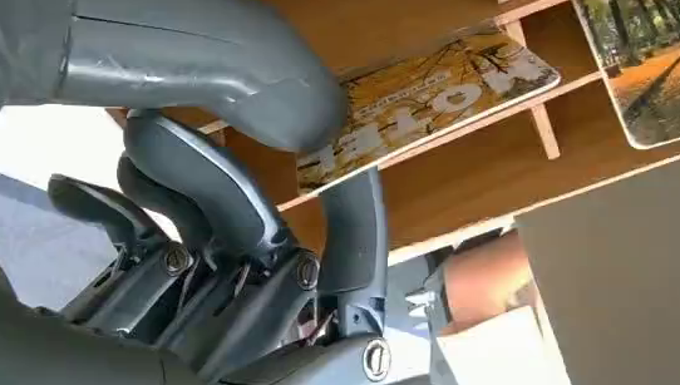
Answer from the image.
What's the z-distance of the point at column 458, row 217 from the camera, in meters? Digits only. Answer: 0.167
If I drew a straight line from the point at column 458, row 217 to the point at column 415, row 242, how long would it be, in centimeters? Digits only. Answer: 1.5
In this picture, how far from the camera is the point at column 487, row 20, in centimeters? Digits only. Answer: 13.1
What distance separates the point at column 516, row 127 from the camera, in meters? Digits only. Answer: 0.173
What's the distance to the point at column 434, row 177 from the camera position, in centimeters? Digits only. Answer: 17.7
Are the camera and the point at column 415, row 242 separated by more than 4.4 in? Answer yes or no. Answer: yes
